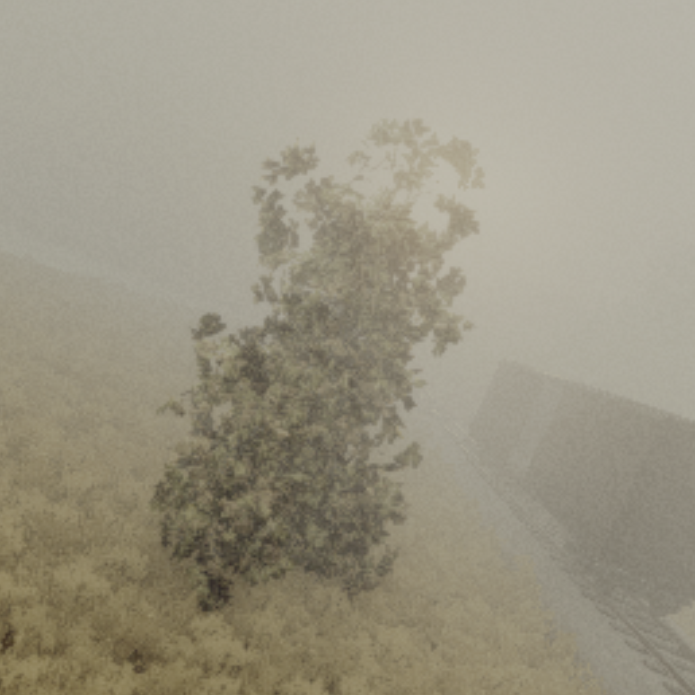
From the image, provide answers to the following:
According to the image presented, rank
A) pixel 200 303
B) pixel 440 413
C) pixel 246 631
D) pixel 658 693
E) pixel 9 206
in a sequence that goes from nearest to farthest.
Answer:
pixel 246 631 → pixel 658 693 → pixel 440 413 → pixel 200 303 → pixel 9 206

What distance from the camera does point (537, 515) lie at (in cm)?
3084

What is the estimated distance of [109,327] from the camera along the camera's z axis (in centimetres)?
3185

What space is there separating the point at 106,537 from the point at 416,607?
5.55m

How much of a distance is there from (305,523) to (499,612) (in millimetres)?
6040

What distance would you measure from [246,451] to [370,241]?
12.4 ft

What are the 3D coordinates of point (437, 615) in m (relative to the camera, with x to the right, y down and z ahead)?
(1.65, 4.88, 15.00)

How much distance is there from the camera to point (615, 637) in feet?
58.4

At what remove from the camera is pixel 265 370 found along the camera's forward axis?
37.5 feet

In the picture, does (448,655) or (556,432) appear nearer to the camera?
(448,655)

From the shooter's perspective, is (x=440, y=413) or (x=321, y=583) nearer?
(x=321, y=583)

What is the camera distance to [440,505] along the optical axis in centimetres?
2583

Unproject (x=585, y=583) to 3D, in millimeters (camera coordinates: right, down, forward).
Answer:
(6292, 6273, 21802)

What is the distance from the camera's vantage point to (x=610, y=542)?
19.7 metres

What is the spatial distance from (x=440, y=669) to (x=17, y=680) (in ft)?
23.3

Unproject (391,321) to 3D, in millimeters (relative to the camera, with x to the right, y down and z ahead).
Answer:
(750, -326, 13928)

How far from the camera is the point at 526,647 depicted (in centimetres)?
1532

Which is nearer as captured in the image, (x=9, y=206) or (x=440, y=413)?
(x=440, y=413)

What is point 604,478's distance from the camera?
69.9ft

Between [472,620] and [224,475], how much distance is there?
252 inches

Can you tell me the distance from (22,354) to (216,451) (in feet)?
43.0

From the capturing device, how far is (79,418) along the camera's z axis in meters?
17.8

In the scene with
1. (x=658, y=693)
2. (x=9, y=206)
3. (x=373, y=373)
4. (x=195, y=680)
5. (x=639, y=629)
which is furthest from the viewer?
(x=9, y=206)
